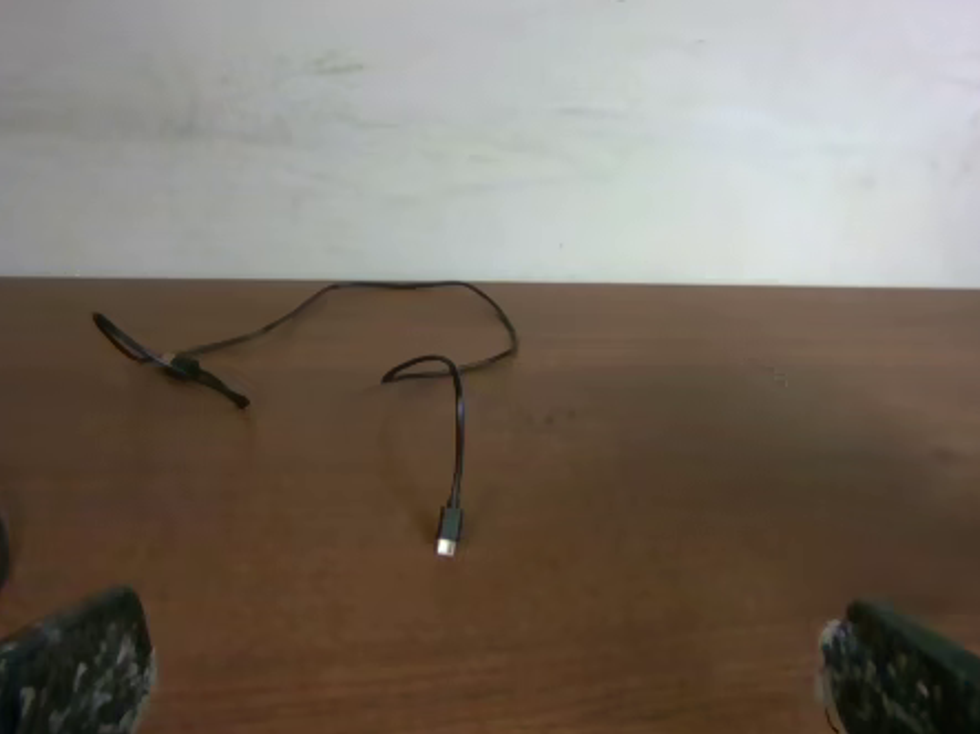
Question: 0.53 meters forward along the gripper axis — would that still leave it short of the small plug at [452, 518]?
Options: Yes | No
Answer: No

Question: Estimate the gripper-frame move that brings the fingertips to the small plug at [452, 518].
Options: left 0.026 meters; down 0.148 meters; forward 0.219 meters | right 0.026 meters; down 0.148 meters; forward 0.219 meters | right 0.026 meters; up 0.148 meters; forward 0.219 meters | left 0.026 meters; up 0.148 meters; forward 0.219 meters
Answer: left 0.026 meters; down 0.148 meters; forward 0.219 meters

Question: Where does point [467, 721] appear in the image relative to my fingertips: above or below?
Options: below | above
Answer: below

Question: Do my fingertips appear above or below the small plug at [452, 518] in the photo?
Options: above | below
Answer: below

